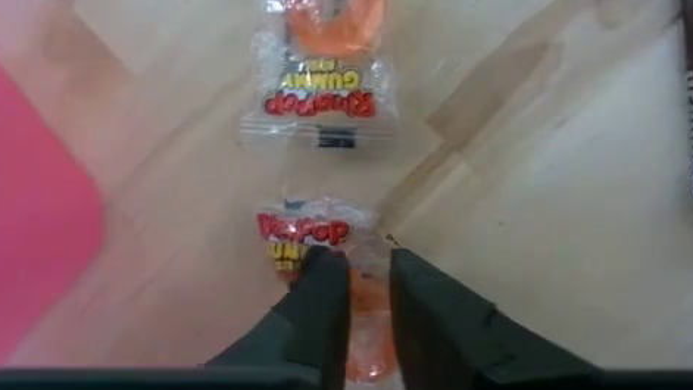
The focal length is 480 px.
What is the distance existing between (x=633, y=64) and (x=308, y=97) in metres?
0.072

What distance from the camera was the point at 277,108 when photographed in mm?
115

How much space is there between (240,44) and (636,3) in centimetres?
9.2

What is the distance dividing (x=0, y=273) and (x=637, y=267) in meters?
0.177

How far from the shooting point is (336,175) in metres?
0.119

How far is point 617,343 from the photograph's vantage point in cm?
11.0

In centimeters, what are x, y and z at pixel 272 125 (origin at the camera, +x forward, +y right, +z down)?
(12.0, -1.9, -1.8)

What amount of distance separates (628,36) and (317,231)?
3.23 inches

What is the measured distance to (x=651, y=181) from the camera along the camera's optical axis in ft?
0.347

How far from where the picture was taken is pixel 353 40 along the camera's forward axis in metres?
0.112

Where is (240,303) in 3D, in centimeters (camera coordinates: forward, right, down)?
(12.8, -2.9, 2.9)

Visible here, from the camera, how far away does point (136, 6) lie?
12.8 centimetres

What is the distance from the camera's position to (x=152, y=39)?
12.8 cm

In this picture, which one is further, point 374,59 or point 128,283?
point 128,283

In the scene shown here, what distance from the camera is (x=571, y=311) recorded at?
111 millimetres

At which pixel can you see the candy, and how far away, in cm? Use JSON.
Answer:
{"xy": [322, 16], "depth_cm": 11.4}

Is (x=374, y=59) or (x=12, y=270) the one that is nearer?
(x=374, y=59)
